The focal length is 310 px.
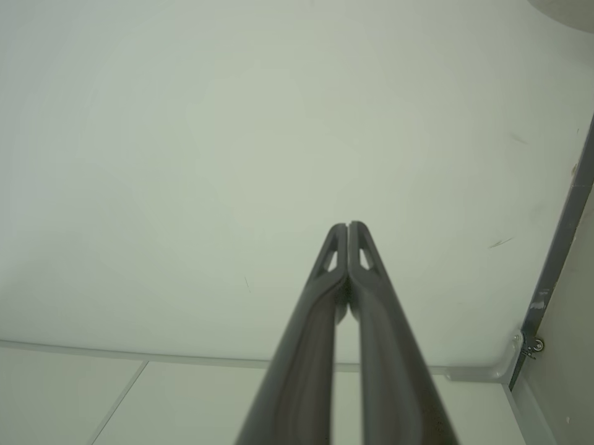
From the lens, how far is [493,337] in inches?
34.63

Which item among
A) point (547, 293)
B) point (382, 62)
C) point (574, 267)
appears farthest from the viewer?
point (547, 293)

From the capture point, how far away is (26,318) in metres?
1.116

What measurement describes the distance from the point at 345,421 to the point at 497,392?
19.83 inches

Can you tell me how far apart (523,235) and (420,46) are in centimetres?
51.8

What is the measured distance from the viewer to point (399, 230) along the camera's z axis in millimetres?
765

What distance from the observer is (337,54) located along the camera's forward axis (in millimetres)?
606

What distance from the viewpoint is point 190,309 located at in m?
0.977

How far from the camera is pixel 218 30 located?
62.0 cm

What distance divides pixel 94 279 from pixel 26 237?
20.5cm

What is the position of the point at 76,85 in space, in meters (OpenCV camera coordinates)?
(-0.459, -0.285, 0.706)

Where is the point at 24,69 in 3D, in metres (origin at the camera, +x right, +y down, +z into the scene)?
(-0.567, -0.319, 0.706)

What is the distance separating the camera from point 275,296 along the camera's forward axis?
2.964 ft

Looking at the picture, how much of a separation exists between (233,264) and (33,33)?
25.00 inches

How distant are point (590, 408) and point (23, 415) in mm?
1535

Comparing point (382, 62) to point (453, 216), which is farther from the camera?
point (453, 216)

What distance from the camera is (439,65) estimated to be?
0.583 meters

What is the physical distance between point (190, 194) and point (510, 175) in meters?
0.758

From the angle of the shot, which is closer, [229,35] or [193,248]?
[229,35]

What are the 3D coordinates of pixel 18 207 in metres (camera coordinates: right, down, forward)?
(-0.733, -0.038, 0.879)

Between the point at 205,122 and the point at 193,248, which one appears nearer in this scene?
the point at 205,122

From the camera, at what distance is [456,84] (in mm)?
592

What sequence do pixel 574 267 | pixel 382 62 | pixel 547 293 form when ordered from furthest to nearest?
pixel 547 293
pixel 574 267
pixel 382 62
